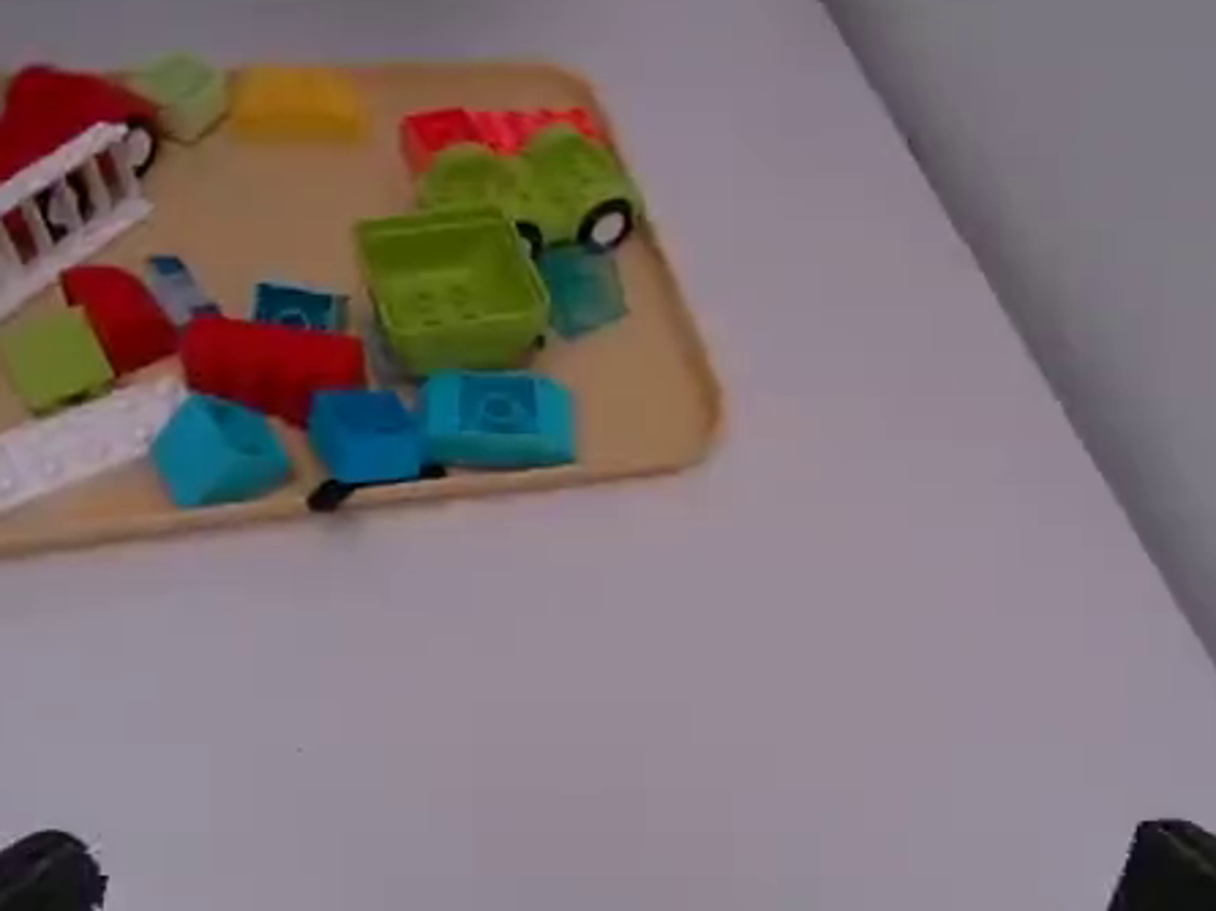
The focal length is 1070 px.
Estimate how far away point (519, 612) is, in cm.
38.5
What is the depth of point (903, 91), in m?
0.63
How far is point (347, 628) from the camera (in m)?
0.37
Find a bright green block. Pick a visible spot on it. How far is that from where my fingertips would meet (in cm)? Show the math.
Where the fingertips would meet: pixel (613, 887), depth ≈ 9.5 cm
Bright green block: pixel (53, 358), depth ≈ 39.1 cm
Ahead = object depth - fingertip depth = 39.1 - 9.5 = 29.6 cm
Right of the fingertips ≈ -20.4 cm
Down from the fingertips ≈ -8.5 cm
Distance = √(ahead² + right² + down²) = √(29.6² + (-20.4)² + (-8.5)²) = 36.9 cm
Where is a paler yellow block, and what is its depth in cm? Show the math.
Position in the image: (279, 99)
Edges: (233, 100), (364, 105)
Apparent size = √((364 - 233)² + (105 - 100)²) = 131 px
Real size ≈ 6.1 cm
Depth = focal length · real size / apparent size = 1070 · 6.1 / 131 = 49.8 cm
